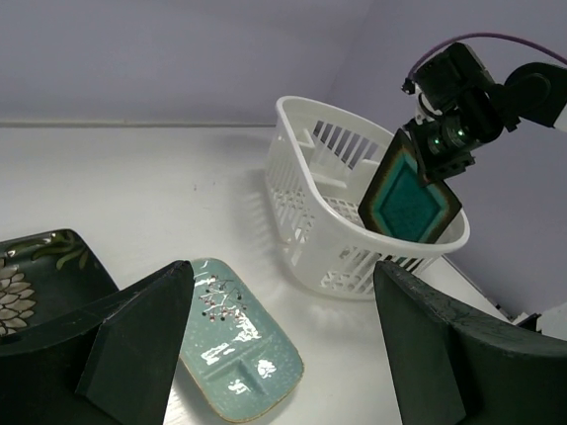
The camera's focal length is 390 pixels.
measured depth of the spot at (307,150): 79.7 centimetres.
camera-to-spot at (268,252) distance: 63.7 centimetres.
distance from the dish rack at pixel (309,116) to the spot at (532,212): 48.8 centimetres.
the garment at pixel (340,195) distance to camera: Not visible.
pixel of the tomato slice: Can't see any tomato slice.
